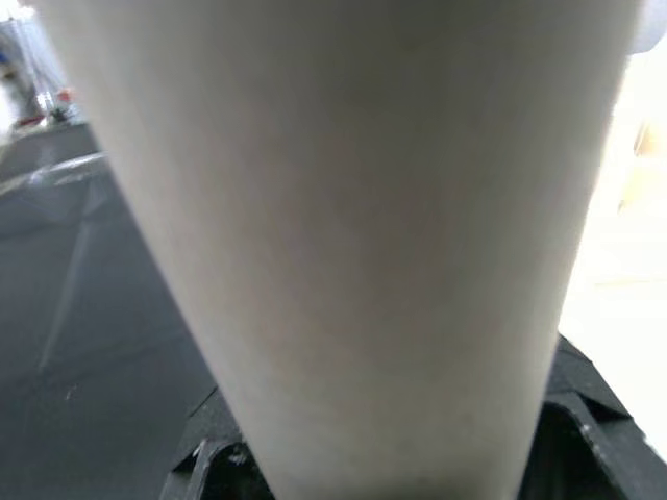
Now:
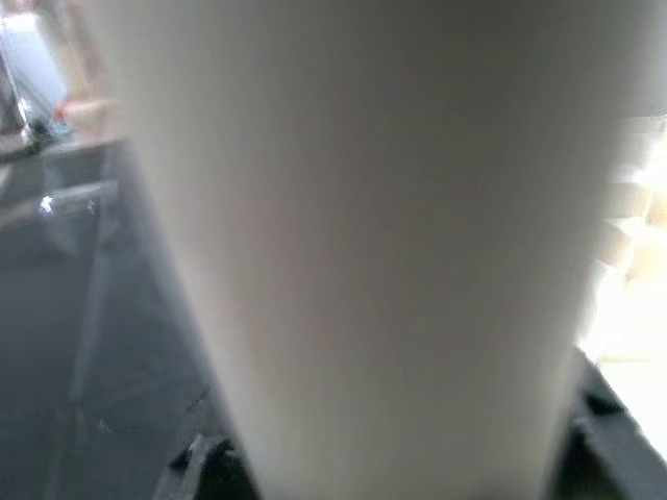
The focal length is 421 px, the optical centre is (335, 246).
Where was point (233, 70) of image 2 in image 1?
out of view
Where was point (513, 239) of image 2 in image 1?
out of view
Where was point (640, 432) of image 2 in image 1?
on the gripper
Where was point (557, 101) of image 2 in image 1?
out of view
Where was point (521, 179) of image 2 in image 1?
out of view
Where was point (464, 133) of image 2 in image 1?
out of view
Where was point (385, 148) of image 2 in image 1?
out of view
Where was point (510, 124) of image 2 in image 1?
out of view
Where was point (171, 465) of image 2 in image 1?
on the gripper
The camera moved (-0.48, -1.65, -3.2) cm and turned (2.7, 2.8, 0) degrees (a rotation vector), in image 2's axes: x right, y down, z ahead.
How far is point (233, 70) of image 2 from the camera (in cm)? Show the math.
Match in image 1: out of view, so can't triangulate
Estimated depth ≈ 4.2 cm
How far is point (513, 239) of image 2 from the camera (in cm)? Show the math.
Match in image 1: out of view, so can't triangulate
Estimated depth ≈ 4.8 cm
